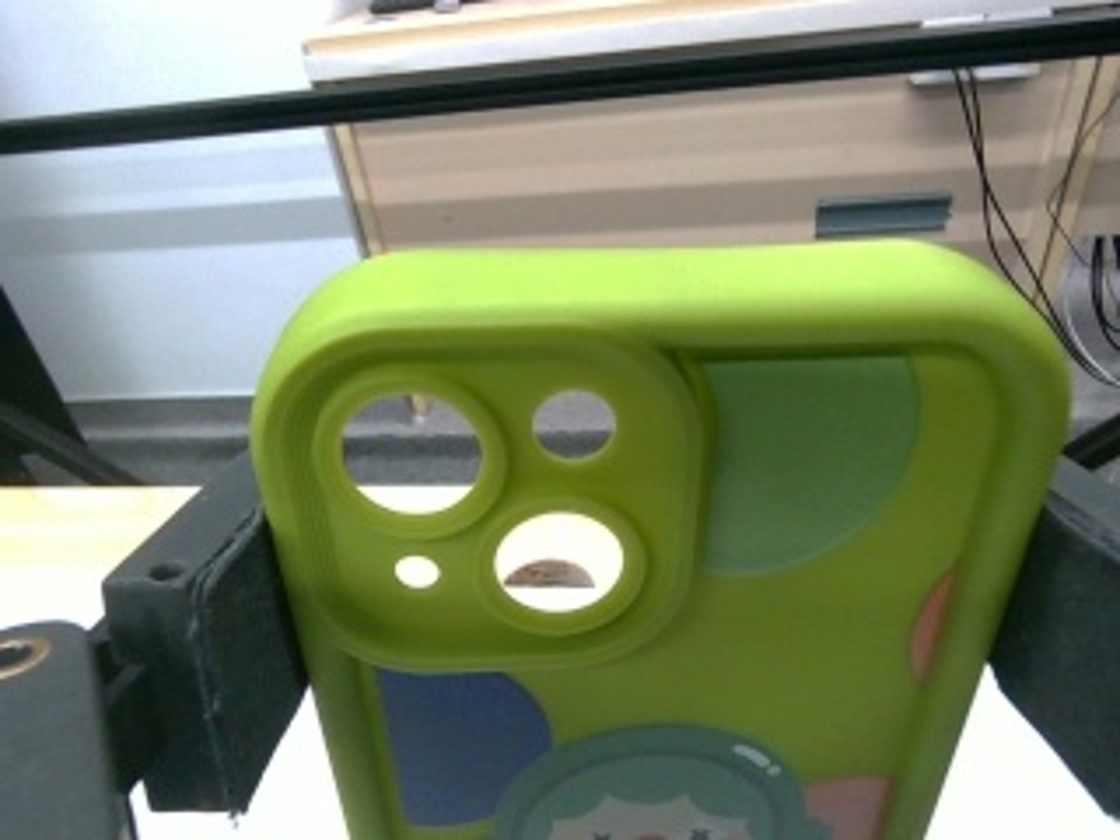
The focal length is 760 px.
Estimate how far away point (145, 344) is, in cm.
159.2
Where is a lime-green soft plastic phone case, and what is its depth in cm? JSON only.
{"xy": [827, 379], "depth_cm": 6.9}
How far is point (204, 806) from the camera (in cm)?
7.2
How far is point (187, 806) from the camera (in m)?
0.07
